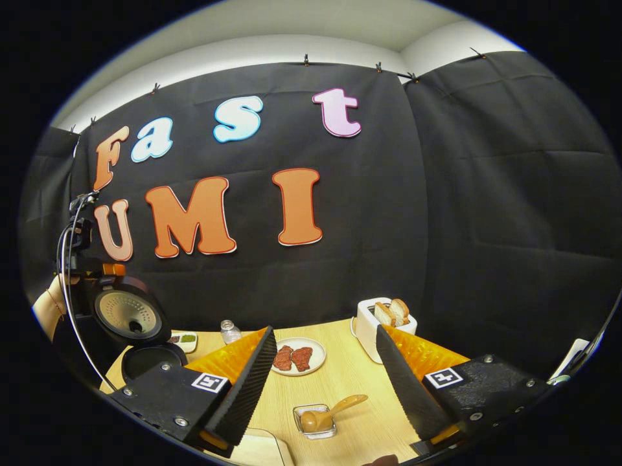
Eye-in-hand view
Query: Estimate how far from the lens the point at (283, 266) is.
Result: 77.2 cm
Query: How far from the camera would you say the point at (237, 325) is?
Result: 77.5 cm
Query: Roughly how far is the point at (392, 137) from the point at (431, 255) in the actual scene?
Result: 60.5 cm
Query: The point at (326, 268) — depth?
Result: 80.0 cm
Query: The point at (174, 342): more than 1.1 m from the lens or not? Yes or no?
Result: no
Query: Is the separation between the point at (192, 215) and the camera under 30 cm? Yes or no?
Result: no
